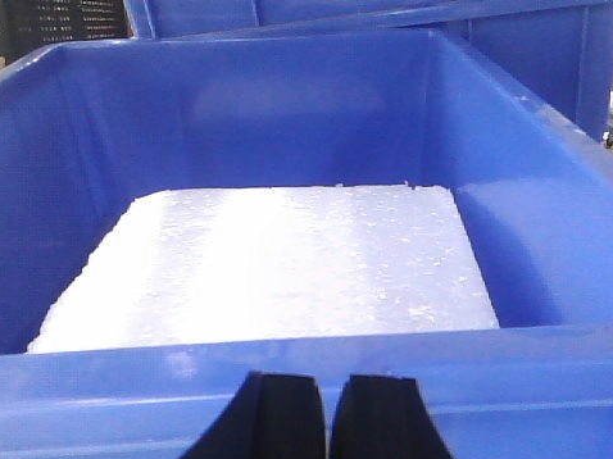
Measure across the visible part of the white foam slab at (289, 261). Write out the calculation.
Real span ≈ 24.9 cm
Edge pixels: (79, 273), (472, 252)
Span in the image = √((472 - 79)² + (273 - 252)²) = 394 px
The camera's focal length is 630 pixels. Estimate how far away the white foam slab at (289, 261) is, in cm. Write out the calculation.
Distance from the camera = focal length · real span / span in the image = 630 · 24.9 / 394 = 39.8 cm
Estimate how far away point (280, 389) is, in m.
0.109
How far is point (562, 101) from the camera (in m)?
0.621
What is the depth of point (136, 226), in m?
0.459
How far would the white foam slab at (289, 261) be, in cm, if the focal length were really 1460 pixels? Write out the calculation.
Distance from the camera = focal length · real span / span in the image = 1460 · 24.9 / 394 = 92.3 cm
